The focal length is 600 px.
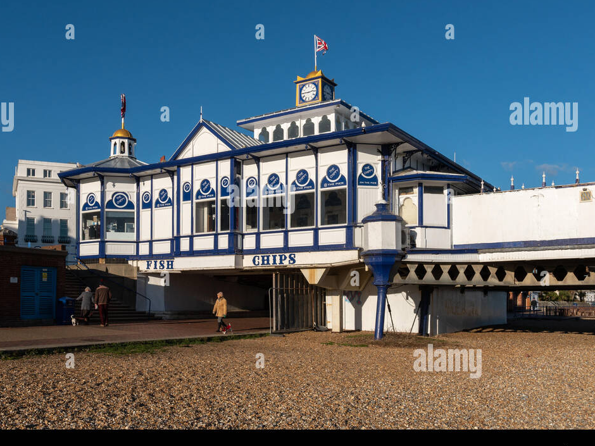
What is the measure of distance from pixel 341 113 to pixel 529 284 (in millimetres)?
10926

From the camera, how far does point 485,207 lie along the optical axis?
19.8m

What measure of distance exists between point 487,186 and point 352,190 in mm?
9382

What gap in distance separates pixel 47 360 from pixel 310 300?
37.4 feet

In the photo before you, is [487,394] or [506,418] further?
[487,394]

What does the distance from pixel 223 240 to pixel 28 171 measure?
178 feet

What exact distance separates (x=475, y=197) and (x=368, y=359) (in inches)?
310

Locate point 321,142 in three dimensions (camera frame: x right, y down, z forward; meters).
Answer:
(0.88, -2.94, 22.05)

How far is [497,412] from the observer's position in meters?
8.76

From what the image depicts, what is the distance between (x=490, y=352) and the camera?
668 inches

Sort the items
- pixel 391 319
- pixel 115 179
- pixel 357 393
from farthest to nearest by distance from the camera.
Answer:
pixel 115 179 > pixel 391 319 > pixel 357 393

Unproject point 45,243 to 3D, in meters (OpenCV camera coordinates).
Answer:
(-26.67, 2.13, 62.03)

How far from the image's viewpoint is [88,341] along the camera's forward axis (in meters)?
15.7

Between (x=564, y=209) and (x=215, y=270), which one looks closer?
(x=564, y=209)

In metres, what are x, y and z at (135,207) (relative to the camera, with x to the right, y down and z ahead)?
(-7.49, -0.70, 27.33)

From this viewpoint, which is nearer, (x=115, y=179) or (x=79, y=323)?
(x=79, y=323)

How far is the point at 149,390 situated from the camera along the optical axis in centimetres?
972

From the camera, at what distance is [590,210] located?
17.4 m

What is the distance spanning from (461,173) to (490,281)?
832cm

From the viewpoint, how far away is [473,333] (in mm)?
23782

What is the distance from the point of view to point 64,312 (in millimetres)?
21849

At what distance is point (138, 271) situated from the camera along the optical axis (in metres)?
26.8

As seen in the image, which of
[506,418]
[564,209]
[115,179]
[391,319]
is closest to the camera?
[506,418]
